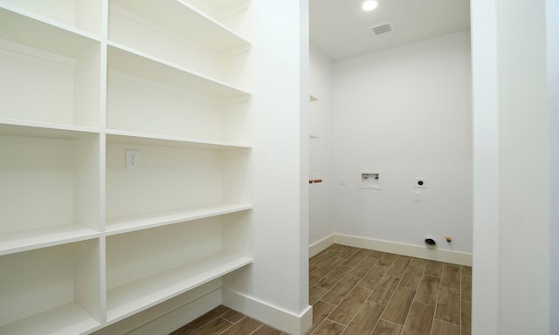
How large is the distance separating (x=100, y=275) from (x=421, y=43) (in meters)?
3.78

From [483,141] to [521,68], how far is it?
309mm

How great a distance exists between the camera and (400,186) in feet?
10.3

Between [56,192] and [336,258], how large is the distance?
2743 millimetres

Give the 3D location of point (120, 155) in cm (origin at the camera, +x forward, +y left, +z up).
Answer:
(142, 92, 7)

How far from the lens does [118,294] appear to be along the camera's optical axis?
130 centimetres

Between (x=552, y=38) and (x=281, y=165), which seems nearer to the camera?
(x=552, y=38)

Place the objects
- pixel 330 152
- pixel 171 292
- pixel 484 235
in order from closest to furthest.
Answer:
pixel 484 235
pixel 171 292
pixel 330 152

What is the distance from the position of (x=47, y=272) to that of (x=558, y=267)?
6.59ft

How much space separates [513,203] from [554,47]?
0.58 meters

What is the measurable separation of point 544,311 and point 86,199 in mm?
1885

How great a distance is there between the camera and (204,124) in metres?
1.88

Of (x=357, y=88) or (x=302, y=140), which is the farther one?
(x=357, y=88)

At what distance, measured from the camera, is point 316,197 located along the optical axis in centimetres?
320

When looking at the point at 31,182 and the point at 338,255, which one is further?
the point at 338,255

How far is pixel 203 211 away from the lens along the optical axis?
1.58 meters

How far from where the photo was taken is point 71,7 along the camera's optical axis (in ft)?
4.05

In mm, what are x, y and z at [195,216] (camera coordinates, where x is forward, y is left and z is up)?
(1436, 492, -288)

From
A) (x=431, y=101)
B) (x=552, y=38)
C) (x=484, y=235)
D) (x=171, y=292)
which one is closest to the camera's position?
(x=552, y=38)

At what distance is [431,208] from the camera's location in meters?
2.97

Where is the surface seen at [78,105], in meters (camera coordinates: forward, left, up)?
(1.20, 0.99, 0.30)

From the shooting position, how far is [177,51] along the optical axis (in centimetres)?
170

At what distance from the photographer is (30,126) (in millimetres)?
902
